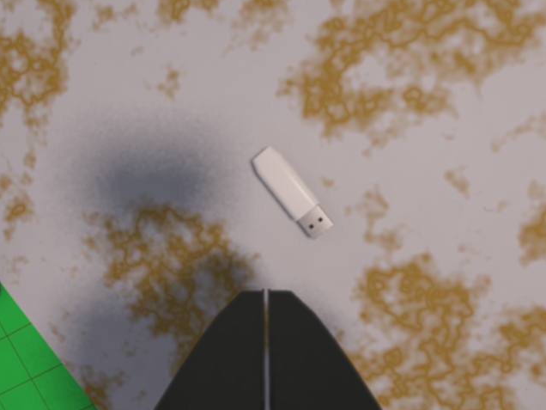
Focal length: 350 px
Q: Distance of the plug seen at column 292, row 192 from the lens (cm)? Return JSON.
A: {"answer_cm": 16.1}
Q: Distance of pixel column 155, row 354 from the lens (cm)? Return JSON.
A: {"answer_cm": 19.3}
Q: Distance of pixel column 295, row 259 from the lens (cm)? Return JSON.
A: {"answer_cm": 17.3}
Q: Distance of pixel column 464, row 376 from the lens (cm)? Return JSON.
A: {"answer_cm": 16.6}
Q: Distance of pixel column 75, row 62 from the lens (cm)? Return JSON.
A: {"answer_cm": 18.0}
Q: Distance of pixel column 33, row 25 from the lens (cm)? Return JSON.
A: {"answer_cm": 18.2}
